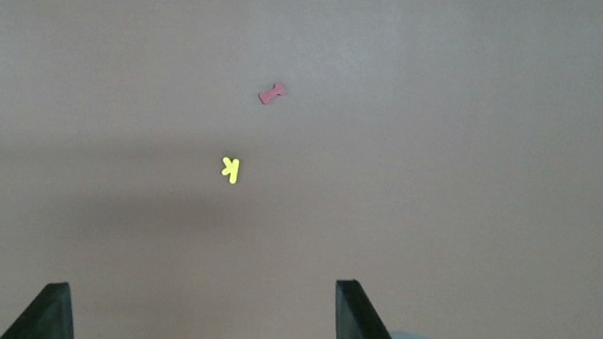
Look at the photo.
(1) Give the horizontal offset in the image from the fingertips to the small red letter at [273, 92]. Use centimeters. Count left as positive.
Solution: -6.6
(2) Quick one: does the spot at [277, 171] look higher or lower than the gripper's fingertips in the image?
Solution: higher
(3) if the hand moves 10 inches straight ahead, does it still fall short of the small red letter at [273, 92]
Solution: yep
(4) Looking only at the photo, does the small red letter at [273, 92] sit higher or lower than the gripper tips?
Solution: higher
